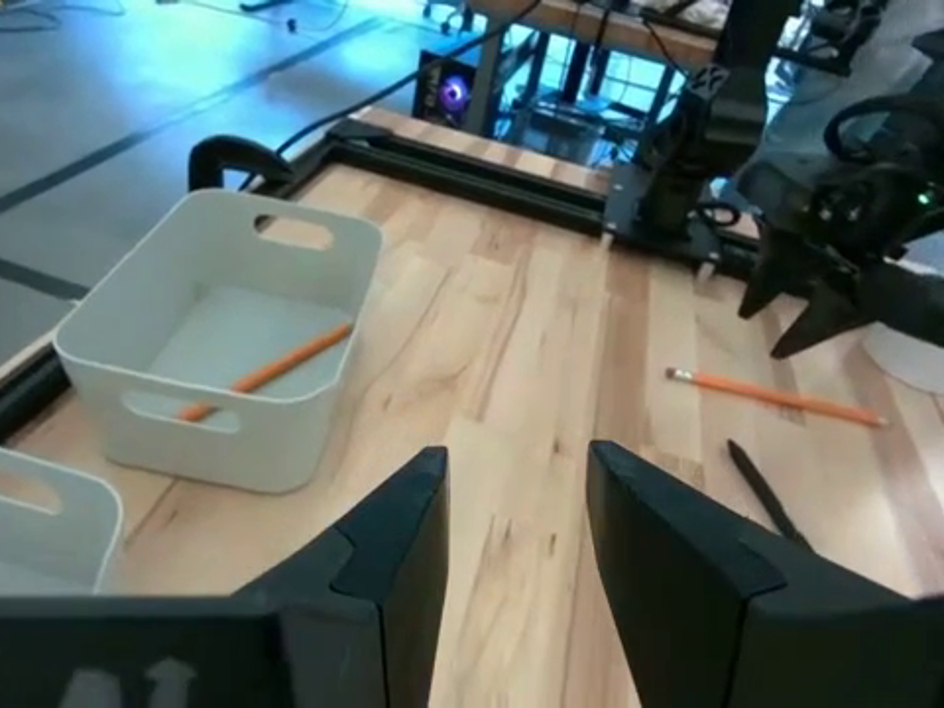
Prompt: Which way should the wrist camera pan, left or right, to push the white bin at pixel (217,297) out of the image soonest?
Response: Right.

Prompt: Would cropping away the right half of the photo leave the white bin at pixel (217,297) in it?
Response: Yes.

